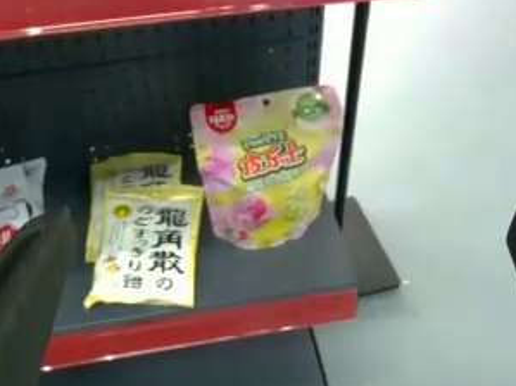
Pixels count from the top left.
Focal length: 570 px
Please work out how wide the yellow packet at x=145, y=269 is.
118 mm
